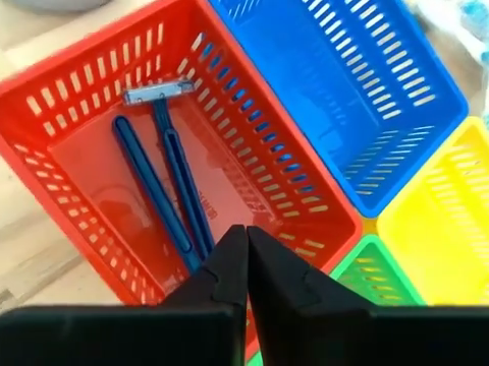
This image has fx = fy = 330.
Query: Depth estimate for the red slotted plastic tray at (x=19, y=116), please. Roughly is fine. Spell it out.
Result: thirteen centimetres
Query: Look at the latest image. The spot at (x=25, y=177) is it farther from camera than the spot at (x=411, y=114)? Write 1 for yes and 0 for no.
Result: 0
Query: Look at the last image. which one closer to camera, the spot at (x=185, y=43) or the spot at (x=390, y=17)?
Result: the spot at (x=185, y=43)
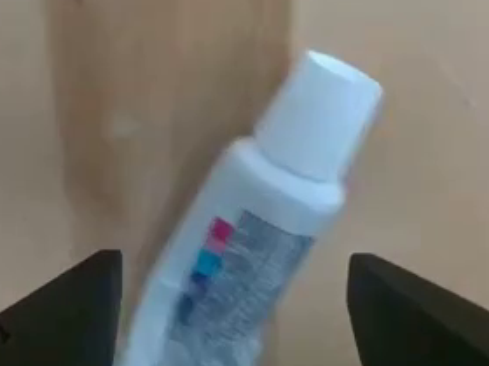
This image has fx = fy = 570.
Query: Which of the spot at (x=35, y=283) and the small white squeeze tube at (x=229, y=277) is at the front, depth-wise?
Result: the small white squeeze tube at (x=229, y=277)
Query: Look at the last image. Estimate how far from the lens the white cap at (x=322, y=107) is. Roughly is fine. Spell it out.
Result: nine centimetres
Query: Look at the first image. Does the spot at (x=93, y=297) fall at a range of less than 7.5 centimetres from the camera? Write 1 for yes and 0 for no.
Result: 0
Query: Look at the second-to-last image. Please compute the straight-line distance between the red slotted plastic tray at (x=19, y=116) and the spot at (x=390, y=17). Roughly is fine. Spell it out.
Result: twenty-two centimetres
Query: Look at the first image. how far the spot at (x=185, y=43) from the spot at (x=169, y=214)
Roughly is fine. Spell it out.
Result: nine centimetres
